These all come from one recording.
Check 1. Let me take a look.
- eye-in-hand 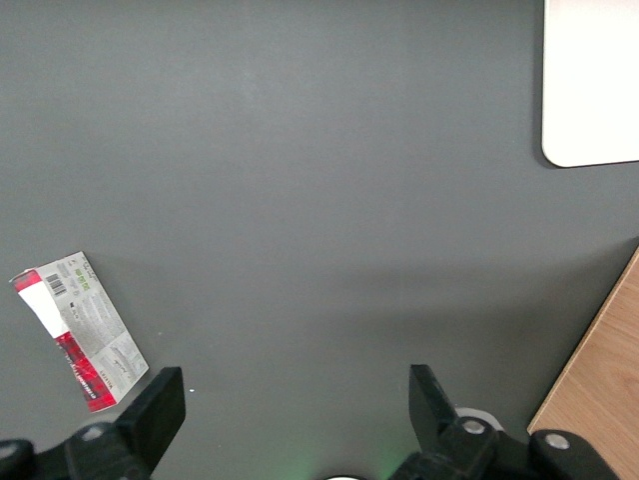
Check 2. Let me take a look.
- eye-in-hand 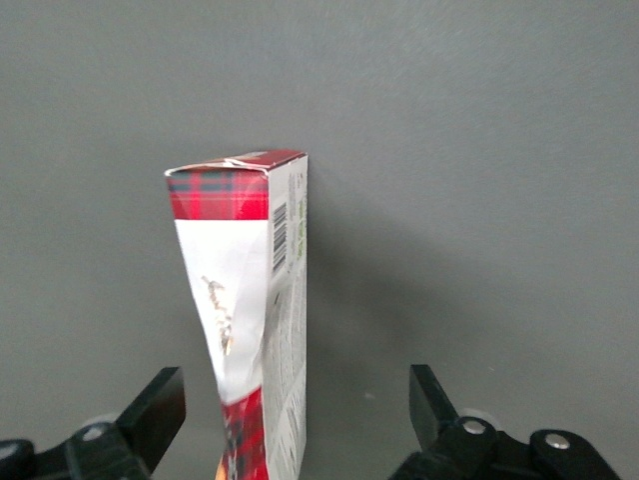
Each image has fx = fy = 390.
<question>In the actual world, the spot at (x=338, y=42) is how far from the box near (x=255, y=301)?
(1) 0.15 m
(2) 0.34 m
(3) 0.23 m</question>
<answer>1</answer>
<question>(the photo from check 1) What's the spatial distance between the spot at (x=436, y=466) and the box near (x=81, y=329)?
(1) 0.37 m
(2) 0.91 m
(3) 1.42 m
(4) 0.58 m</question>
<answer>4</answer>
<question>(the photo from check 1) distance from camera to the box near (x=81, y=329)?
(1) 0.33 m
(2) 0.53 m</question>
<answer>2</answer>
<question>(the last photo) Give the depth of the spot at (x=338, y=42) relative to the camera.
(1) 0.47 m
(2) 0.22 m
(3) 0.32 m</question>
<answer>2</answer>
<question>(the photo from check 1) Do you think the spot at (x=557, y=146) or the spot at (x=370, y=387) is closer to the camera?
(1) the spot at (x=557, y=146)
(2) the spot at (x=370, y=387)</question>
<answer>1</answer>
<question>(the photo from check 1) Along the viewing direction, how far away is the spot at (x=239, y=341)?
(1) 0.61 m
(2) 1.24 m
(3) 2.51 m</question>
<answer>1</answer>
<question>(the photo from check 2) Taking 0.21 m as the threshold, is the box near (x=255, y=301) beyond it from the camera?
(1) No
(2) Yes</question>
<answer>1</answer>
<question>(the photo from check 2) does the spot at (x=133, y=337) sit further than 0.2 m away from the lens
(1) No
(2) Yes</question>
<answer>2</answer>
